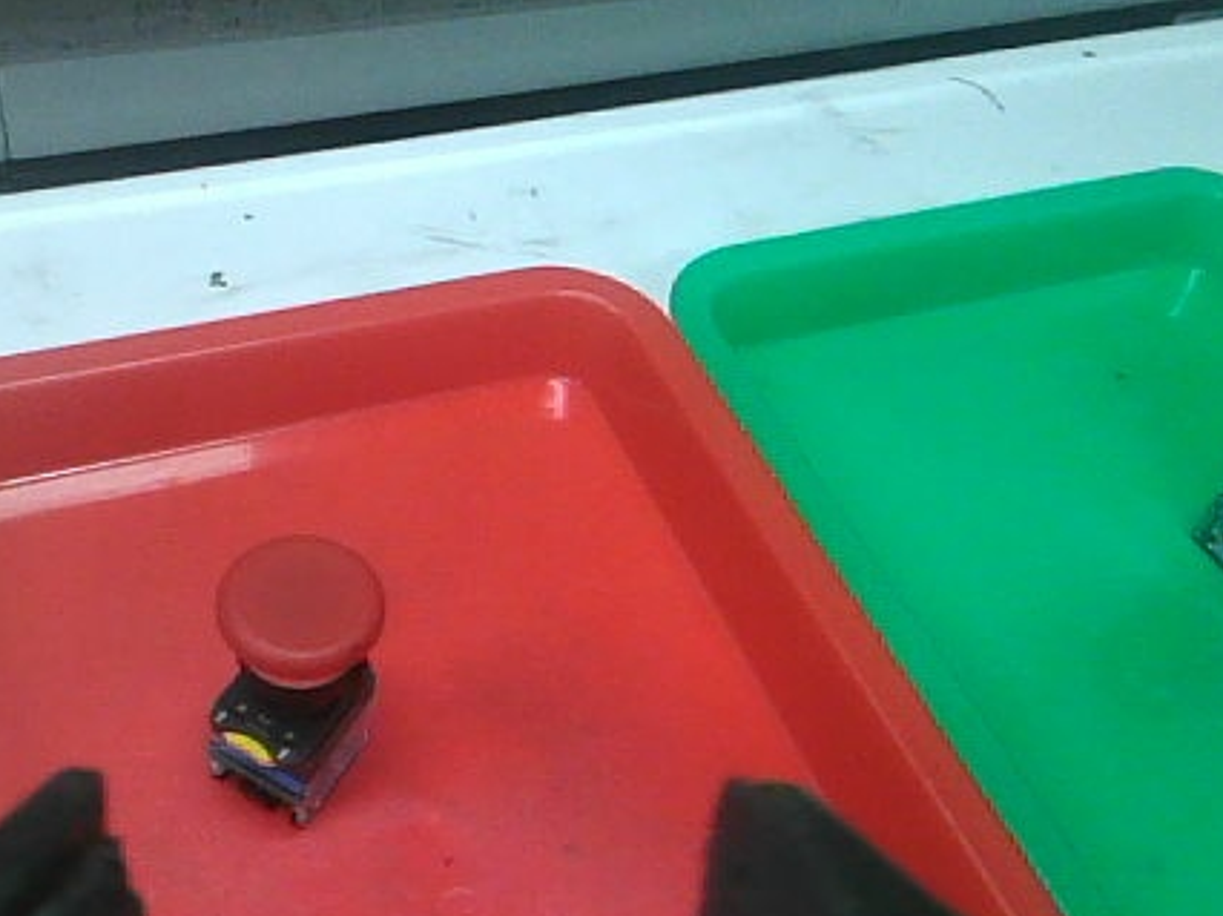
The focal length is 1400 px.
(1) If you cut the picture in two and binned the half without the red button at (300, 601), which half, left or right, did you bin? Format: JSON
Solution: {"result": "right"}
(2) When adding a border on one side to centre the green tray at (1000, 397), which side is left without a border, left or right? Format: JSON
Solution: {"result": "left"}
